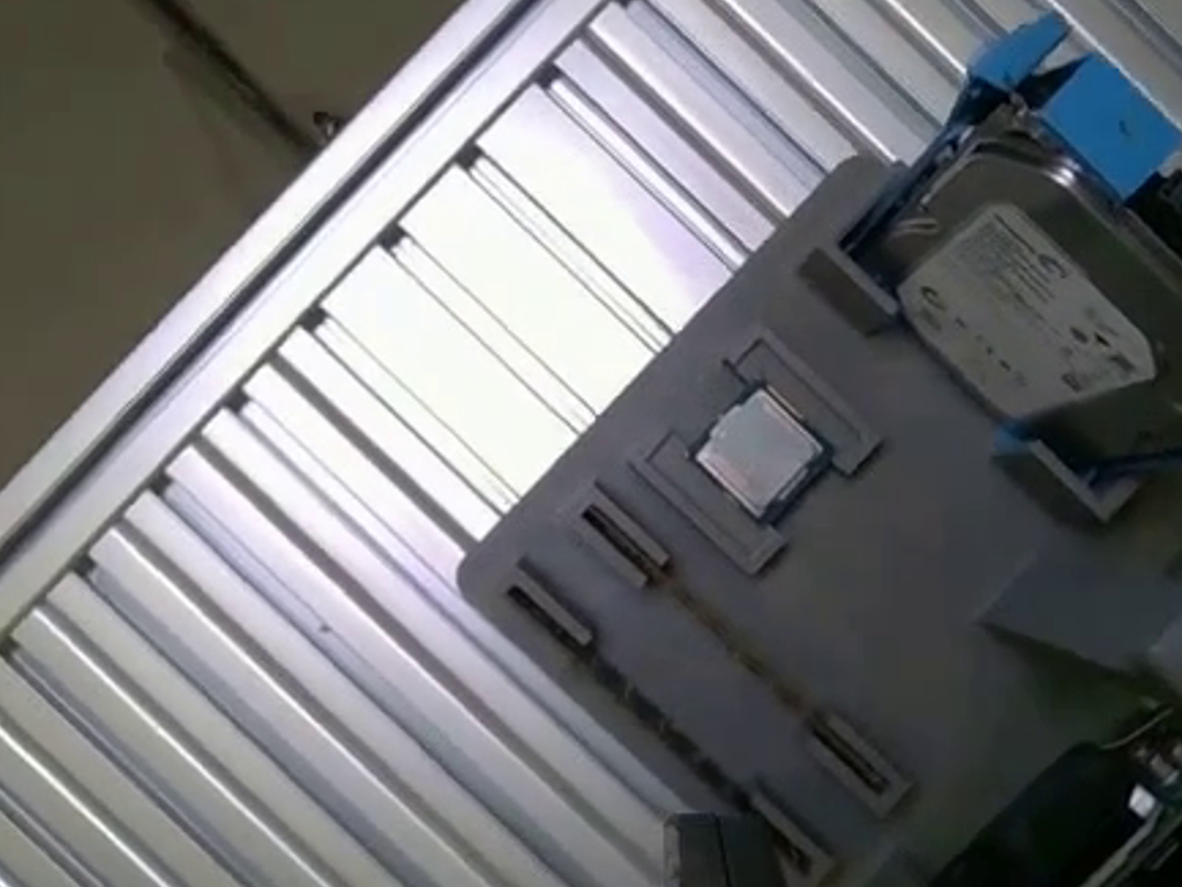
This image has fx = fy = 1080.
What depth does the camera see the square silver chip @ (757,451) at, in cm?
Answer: It's roughly 35.9 cm from the lens.
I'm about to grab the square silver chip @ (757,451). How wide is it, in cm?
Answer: 3.5 cm wide.
